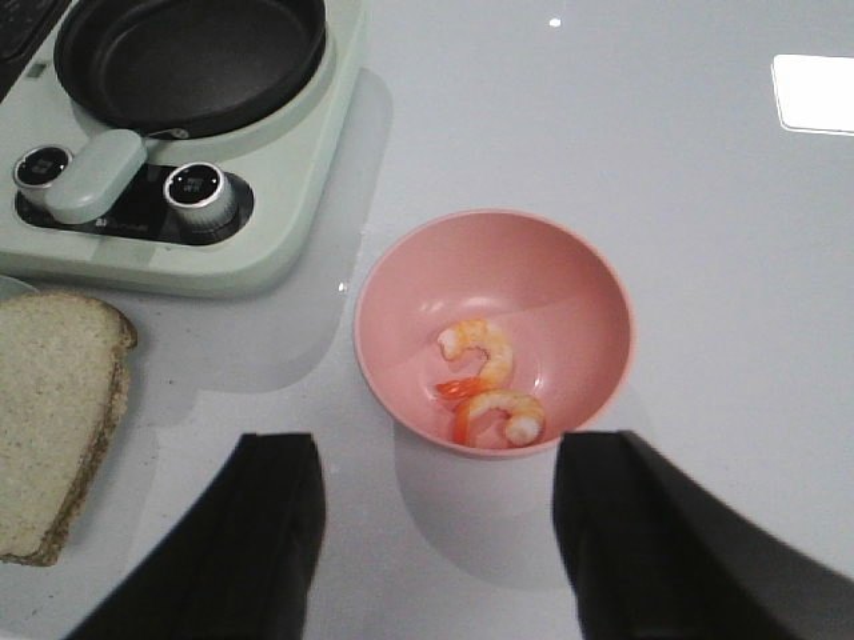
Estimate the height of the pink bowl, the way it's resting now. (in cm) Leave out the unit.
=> 6.0
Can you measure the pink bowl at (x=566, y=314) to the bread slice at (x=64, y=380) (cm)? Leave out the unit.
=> 26.9
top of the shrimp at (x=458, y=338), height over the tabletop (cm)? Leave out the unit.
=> 2.0
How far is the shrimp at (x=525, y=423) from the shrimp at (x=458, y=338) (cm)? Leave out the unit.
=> 6.2
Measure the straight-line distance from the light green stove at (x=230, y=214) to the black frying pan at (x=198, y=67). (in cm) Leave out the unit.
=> 12.8
